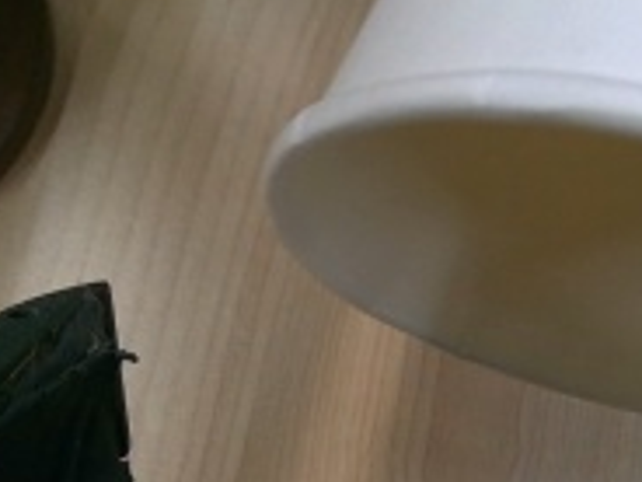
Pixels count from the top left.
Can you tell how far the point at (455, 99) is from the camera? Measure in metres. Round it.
Approx. 0.06 m.
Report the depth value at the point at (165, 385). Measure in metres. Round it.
Approx. 0.17 m.
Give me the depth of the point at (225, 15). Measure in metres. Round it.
Approx. 0.20 m.
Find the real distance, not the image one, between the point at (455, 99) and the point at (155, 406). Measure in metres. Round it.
Approx. 0.13 m.
